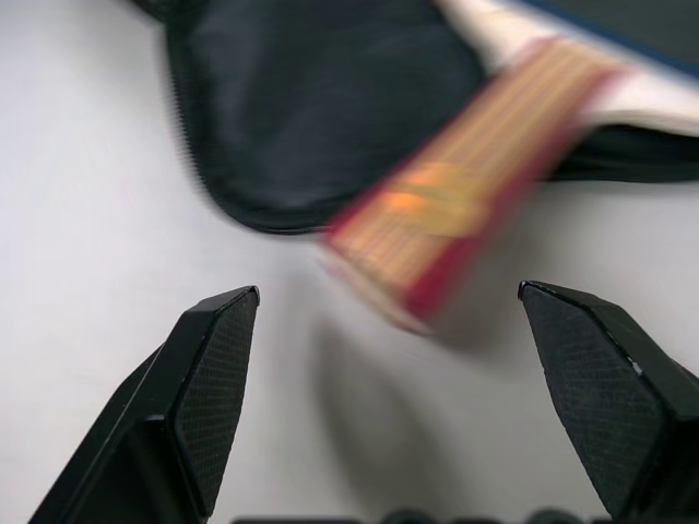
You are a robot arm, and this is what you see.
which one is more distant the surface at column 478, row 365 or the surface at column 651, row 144 The surface at column 651, row 144.
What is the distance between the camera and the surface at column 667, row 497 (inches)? 2.4 in.
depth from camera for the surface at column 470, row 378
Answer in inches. 4.8 in.
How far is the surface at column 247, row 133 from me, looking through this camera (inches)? 6.2 in.
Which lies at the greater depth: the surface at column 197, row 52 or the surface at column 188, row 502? The surface at column 197, row 52.
